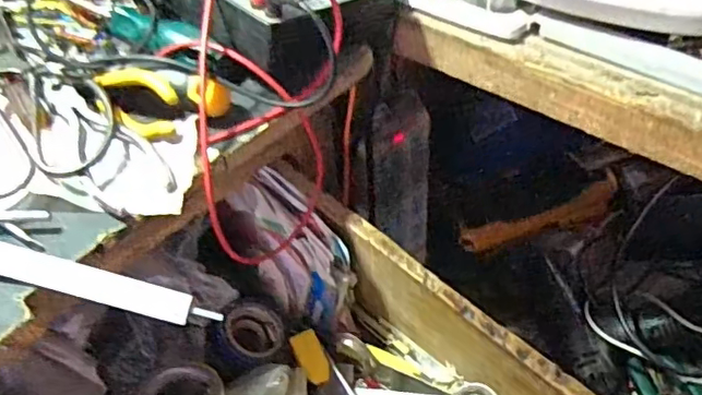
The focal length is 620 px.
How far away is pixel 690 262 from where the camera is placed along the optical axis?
66.8 centimetres

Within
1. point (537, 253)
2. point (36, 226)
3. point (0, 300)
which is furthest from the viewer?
point (537, 253)

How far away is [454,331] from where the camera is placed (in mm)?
416

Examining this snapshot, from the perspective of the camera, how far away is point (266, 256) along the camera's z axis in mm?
480

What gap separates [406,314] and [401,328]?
0.02 meters

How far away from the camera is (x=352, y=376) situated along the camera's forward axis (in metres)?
0.46

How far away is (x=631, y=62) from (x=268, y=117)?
0.21m

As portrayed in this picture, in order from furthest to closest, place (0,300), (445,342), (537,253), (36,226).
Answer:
(537,253) → (445,342) → (36,226) → (0,300)

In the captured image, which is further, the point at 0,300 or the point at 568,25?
the point at 568,25

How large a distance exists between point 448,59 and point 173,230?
224 millimetres

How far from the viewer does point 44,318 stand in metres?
0.38

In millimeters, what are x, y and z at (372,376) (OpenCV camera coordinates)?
(16, 137, 458)

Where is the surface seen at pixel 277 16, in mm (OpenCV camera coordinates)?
(-43, -102, 368)

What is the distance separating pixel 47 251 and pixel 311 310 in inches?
8.49

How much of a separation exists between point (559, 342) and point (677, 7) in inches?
15.14

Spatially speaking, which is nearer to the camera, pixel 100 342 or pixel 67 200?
pixel 67 200

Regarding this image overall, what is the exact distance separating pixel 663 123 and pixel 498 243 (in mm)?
396

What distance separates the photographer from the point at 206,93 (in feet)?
1.23

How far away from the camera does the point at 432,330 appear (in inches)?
17.24

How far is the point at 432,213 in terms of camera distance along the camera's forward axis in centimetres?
74.3

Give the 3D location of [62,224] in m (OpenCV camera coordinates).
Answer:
(-0.162, 0.015, 0.337)

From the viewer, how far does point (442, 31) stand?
42.9cm

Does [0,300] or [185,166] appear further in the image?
[185,166]
